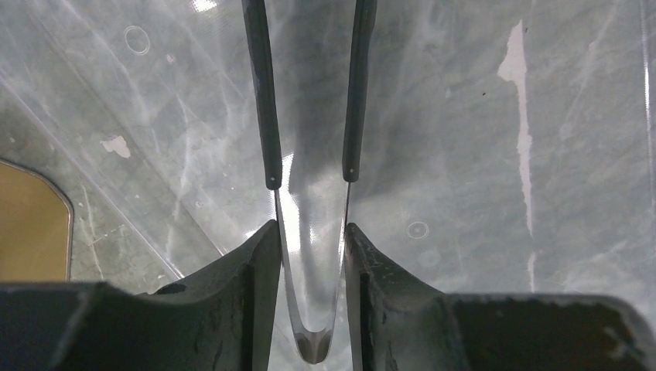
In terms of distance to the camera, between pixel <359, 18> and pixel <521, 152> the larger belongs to pixel <521, 152>.
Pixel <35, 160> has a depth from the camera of 16.5 cm.
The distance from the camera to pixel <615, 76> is 12.9 cm.
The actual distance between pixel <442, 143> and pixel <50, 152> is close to 18.7 cm.
